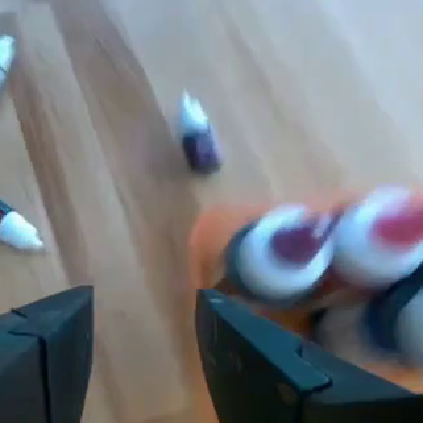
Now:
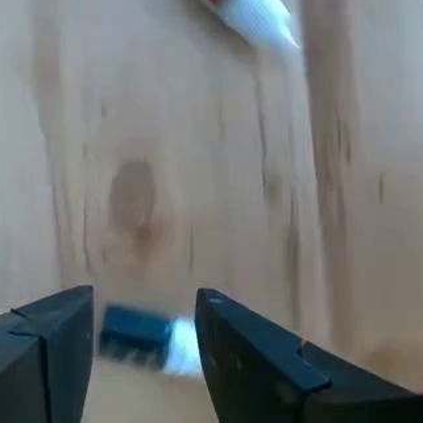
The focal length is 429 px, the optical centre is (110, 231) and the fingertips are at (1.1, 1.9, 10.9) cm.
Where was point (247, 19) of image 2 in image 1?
[10, 235]
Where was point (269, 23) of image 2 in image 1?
[22, 236]
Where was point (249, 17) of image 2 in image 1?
[11, 234]
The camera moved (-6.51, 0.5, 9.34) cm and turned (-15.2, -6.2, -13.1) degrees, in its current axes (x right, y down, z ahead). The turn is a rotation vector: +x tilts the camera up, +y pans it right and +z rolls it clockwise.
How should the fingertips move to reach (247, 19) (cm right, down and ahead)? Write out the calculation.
Match in image 1: (10, 235)
Lens distortion: small
Corrected for the turn = (10, 235) rotated by (15.2, 6.2, 13.1) degrees = (70, 102)
Parallax in x = 70 - 247 = -177 px
Pixels from centre = 70 - 110 = -40 px
Depth = (focal length * move right - pixels from centre * move ahead) / parallax = (429 * (-6.51) - (-40) * 9.34) / (-177) = (-2792.79 - (-373.6)) / (-177) = -2419.19 / (-177) = 13.7 cm
Right of the camera = (x - centre x) * depth / focal length = (247 - 110) * 13.7 / 429 = 4.4 cm
Down from the camera = (y - centre y) * depth / focal length = (19 - 231) * 13.7 / 429 = -6.8 cm
Offset = (right, down, depth) - fingertips = (4.4, -6.8, 13.7) - (1.1, 1.9, 10.9) = (3.3, -8.7, 2.8) cm
If I closed now, would that point be between the fingertips? no
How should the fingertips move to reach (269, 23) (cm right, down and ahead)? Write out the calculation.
Match in image 1: (22, 236)
Lens distortion: small
Corrected for the turn = (22, 236) rotated by (15.2, 6.2, 13.1) degrees = (81, 106)
Parallax in x = 81 - 269 = -188 px
Pixels from centre = 81 - 110 = -29 px
Depth = (focal length * move right - pixels from centre * move ahead) / parallax = (429 * (-6.51) - (-29) * 9.34) / (-188) = (-2792.79 - (-270.86)) / (-188) = -2521.93 / (-188) = 13.4 cm
Right of the camera = (x - centre x) * depth / focal length = (269 - 110) * 13.4 / 429 = 5.0 cm
Down from the camera = (y - centre y) * depth / focal length = (23 - 231) * 13.4 / 429 = -6.5 cm
Offset = (right, down, depth) - fingertips = (5.0, -6.5, 13.4) - (1.1, 1.9, 10.9) = (3.9, -8.4, 2.5) cm
If I closed now, would that point be between the fingertips? no
